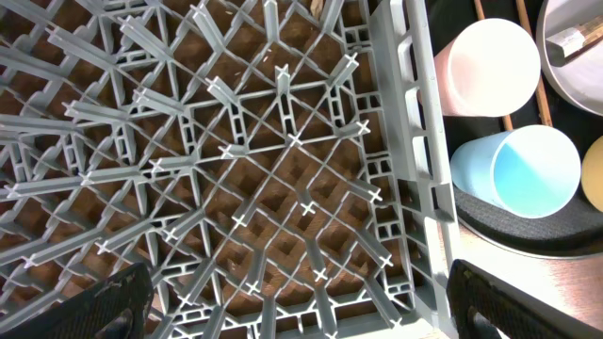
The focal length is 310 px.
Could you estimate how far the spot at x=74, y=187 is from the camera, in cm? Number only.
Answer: 29.6
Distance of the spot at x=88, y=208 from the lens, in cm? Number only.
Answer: 30.7
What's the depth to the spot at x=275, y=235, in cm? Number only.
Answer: 32.0
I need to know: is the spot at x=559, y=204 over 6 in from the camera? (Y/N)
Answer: Y
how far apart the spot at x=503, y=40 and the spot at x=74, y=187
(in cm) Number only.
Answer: 40.6
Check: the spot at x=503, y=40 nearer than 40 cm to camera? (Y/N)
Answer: Y
